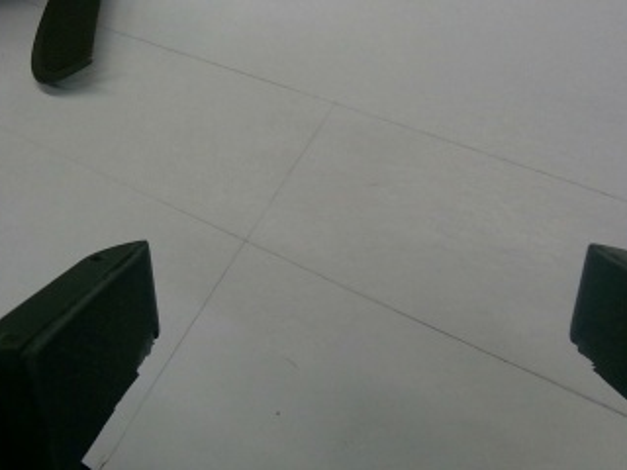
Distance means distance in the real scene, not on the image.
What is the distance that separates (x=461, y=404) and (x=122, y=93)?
244 mm

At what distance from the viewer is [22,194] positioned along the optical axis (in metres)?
0.23

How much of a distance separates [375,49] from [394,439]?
8.14 inches

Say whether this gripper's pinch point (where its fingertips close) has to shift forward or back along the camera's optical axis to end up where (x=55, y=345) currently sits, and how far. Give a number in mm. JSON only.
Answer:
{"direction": "back", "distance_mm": 49}

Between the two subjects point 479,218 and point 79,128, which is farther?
point 79,128

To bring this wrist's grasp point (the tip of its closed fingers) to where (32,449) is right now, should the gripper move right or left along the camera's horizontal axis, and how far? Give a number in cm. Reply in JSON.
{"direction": "left", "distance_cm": 5.1}

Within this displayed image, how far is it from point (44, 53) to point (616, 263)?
0.32 meters

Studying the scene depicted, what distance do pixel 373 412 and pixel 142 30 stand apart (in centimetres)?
26.7

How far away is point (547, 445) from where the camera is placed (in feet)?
0.50

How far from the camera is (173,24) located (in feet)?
0.91

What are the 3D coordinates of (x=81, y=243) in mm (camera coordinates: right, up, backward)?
(-113, -4, -210)

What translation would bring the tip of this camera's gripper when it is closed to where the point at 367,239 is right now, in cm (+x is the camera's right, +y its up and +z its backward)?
(1.4, 0.4, -8.4)

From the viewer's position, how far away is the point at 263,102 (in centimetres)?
23.9

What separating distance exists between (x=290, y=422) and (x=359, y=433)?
27 millimetres

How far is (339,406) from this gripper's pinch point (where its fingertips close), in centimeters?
8.0

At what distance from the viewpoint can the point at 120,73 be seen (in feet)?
0.86

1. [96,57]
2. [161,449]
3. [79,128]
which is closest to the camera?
[161,449]

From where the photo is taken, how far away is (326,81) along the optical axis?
0.24m

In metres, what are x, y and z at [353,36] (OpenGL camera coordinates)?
(0.024, 0.120, -0.256)

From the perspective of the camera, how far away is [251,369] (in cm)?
17.5

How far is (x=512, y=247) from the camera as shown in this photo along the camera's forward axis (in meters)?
0.19

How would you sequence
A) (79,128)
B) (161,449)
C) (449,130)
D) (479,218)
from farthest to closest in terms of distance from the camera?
(79,128) > (449,130) > (479,218) > (161,449)

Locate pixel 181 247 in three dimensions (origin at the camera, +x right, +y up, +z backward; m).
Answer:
(-0.063, -0.006, -0.204)

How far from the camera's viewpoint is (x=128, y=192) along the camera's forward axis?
0.22m

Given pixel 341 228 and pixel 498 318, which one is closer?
pixel 498 318

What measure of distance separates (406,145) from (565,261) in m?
0.09
